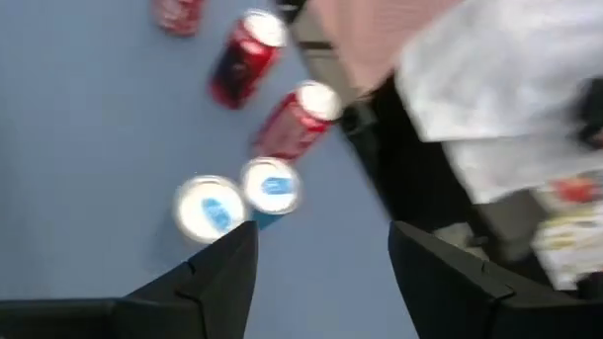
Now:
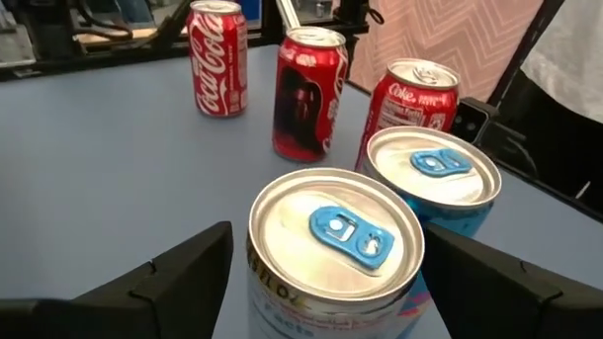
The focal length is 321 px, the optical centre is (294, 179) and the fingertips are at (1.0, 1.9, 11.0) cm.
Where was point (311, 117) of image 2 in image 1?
[240, 82]
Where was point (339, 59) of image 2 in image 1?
[273, 55]
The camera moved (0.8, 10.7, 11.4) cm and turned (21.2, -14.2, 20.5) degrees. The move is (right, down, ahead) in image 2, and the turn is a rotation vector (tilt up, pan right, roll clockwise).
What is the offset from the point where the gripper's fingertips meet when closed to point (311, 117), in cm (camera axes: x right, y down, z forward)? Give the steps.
Same point in image 1: (240, 82)
Lens distortion: small
Without the rotation = (240, 82) rotated by (-21.2, 14.2, -20.5) degrees = (312, 212)
Shift in y = 212 - 117 = 95 px
Pixels from centre = 212 - 179 = 33 px
Depth = (focal length · move down - pixels from centre · move ahead) / shift = (321 · 10.7 - 33 · 11.4) / 95 = (3434.7 - 376.2) / 95 = 3058.5 / 95 = 32.2 cm
Right of the camera = (x - centre x) · depth / focal length = (311 - 294) · 32.2 / 321 = 1.7 cm
Down from the camera = (y - centre y) · depth / focal length = (117 - 179) · 32.2 / 321 = -6.2 cm
From the fingertips = (right, down, depth) - fingertips = (1.7, -6.2, 32.2) - (1.0, 1.9, 11.0) = (0.7, -8.1, 21.2) cm
Is that point where the fingertips would close? no
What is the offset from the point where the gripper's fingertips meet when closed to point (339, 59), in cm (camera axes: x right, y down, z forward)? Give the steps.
Same point in image 1: (273, 55)
Lens distortion: small
Without the rotation = (273, 55) rotated by (-21.2, 14.2, -20.5) degrees = (332, 178)
Shift in y = 178 - 59 = 119 px
Pixels from centre = 178 - 179 = -1 px
Depth = (focal length · move down - pixels from centre · move ahead) / shift = (321 · 10.7 - (-1) · 11.4) / 119 = (3434.7 - (-11.4)) / 119 = 3446.1 / 119 = 29.0 cm
Right of the camera = (x - centre x) · depth / focal length = (339 - 294) · 29.0 / 321 = 4.1 cm
Down from the camera = (y - centre y) · depth / focal length = (59 - 179) · 29.0 / 321 = -10.8 cm
From the fingertips = (right, down, depth) - fingertips = (4.1, -10.8, 29.0) - (1.0, 1.9, 11.0) = (3.1, -12.7, 18.0) cm
Is that point where the fingertips would close? no
